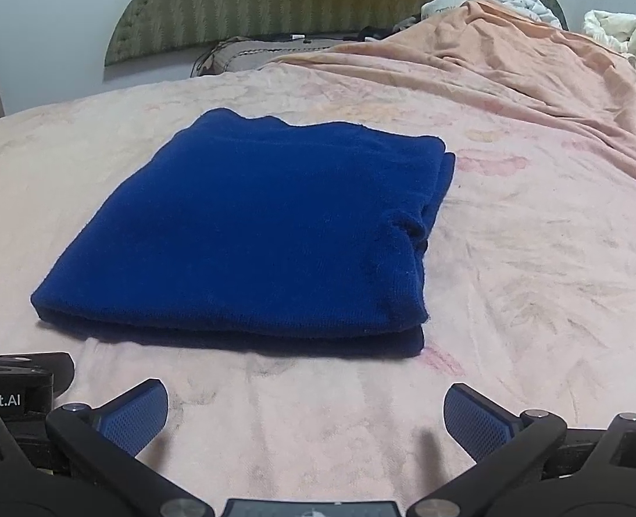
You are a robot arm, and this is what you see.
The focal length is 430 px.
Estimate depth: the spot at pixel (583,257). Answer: approx. 0.251 m
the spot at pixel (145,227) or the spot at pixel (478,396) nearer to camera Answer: the spot at pixel (478,396)
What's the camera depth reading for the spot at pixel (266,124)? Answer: approx. 0.404 m
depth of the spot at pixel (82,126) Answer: approx. 0.548 m
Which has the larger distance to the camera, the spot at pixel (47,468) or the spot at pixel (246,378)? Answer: the spot at pixel (246,378)
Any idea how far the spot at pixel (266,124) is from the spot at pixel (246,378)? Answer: approx. 0.285 m
